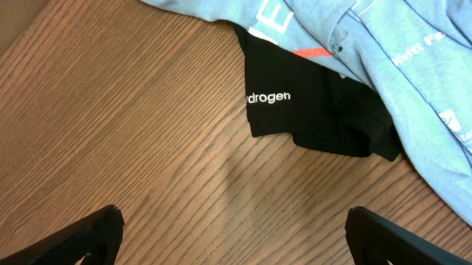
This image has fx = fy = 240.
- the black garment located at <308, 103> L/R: right
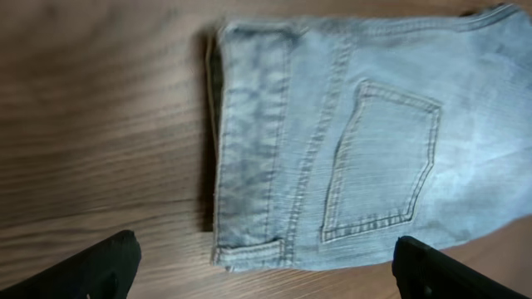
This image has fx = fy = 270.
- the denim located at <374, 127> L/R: right
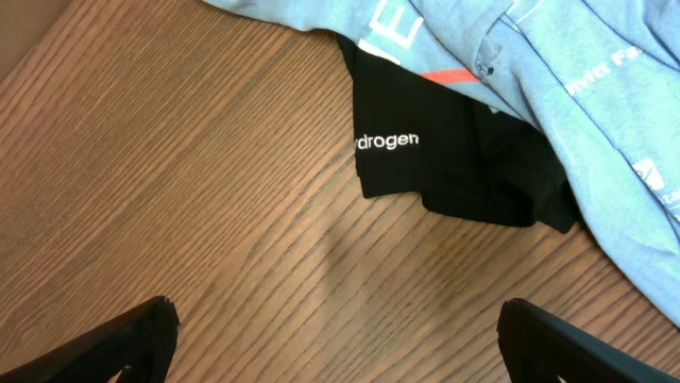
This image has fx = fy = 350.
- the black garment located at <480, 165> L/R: right
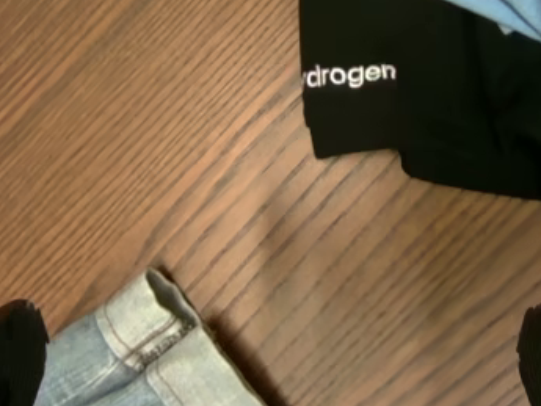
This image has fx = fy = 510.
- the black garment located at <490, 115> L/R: right
